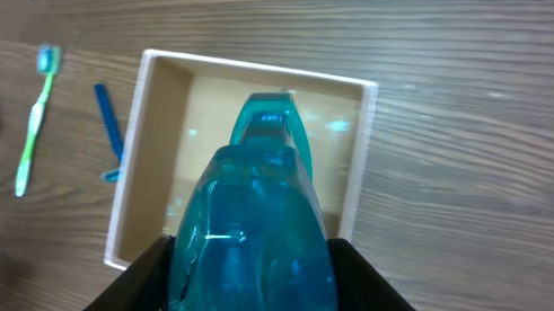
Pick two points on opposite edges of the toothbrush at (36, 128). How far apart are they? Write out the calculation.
Real span: about 18.2 cm
Edges: (25, 191), (51, 45)
Span in pixels = sqrt((51 - 25)^2 + (191 - 45)^2) = 148 px
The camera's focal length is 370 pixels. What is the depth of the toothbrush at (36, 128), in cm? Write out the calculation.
Depth = focal length * real span / span in pixels = 370 * 18.2 / 148 = 45.5 cm
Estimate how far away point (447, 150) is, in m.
0.346
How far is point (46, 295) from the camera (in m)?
0.433
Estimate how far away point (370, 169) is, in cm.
36.0
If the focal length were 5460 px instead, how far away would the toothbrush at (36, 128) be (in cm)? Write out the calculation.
Depth = focal length * real span / span in pixels = 5460 * 18.2 / 148 = 671.4 cm
